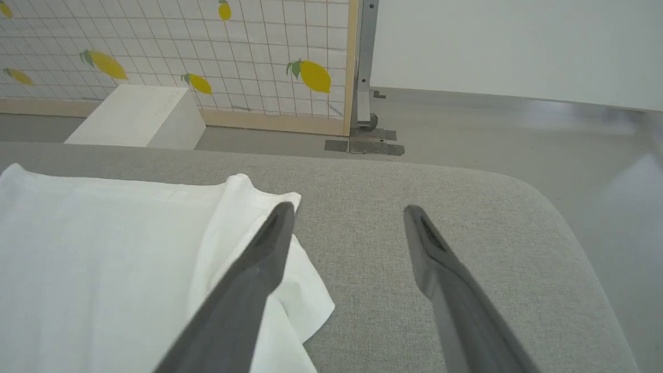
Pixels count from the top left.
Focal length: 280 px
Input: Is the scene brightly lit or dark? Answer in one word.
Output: Bright
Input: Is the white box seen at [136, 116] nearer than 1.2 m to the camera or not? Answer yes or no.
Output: Yes
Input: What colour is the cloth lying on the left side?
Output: The cloth is white.
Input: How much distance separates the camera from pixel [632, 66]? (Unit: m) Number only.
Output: 0.796
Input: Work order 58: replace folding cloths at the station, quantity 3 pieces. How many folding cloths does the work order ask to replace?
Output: The work order asks for 3 pieces.
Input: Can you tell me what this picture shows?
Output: Two dark gripper fingers reach over a grey surface with a piece of fabric on it, with a box and a fruit-decorated grid panel on the floor behind.
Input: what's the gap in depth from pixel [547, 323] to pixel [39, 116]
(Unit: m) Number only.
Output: 0.755
